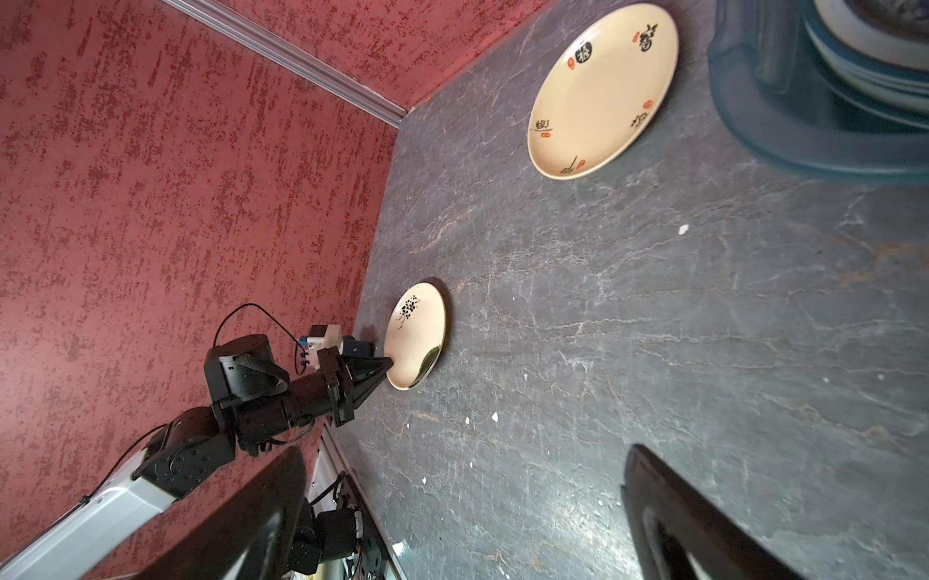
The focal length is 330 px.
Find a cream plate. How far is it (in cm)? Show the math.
Position in the image: (414, 339)
Opposite edges: (401, 389), (428, 283)
Span in pixels = √((428 − 401)² + (389 − 283)²) = 109 px
Physical span ≈ 15.7 cm
Depth = focal length × physical span / span in pixels = 330 × 15.7 / 109 = 47.5 cm
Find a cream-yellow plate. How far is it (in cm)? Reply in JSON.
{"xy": [607, 81], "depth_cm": 31.6}
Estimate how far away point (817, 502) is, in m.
0.163
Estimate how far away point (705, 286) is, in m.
0.219
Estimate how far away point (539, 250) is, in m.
0.347
